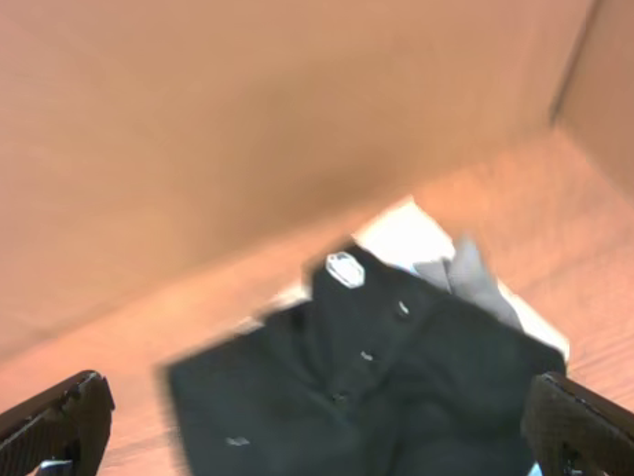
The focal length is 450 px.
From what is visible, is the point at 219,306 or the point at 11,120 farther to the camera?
the point at 219,306

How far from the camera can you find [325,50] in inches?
13.38

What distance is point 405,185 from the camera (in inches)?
21.55

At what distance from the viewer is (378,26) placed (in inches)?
13.41

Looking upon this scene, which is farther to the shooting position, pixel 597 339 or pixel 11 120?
pixel 597 339

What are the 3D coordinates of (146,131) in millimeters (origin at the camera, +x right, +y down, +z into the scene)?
(-130, -81, 339)

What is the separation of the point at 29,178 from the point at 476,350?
1.228 feet

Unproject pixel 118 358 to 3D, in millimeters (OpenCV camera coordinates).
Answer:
(-229, 139, 515)

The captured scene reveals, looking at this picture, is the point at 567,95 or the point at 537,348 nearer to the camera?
the point at 537,348

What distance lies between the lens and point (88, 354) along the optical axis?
0.52 metres

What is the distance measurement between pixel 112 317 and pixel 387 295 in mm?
351

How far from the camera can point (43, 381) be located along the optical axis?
1.698ft

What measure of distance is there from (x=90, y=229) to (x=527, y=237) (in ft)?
1.48

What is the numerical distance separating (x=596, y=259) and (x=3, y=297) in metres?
0.61

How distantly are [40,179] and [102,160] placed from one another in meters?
0.05

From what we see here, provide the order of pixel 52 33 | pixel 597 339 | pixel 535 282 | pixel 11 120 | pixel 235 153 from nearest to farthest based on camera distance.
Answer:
1. pixel 52 33
2. pixel 11 120
3. pixel 235 153
4. pixel 597 339
5. pixel 535 282

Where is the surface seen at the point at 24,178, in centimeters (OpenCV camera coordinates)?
(-21.9, -4.5, 33.1)

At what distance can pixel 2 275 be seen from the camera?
409mm

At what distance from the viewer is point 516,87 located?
0.47 metres

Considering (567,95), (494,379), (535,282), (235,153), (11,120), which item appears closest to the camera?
(11,120)

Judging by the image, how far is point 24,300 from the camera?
0.45m

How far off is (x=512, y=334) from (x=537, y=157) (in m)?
0.27

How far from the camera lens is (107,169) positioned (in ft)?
1.17
